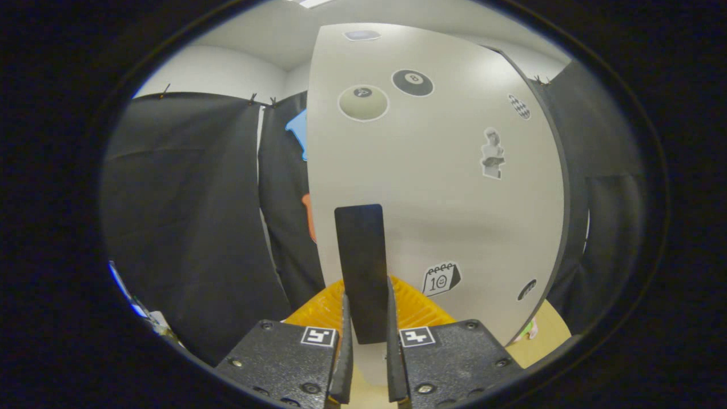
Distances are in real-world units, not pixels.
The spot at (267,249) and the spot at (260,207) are 31.0 centimeters apart.
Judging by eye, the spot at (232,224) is 82.5 centimeters from the camera.
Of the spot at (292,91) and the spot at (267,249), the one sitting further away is the spot at (292,91).
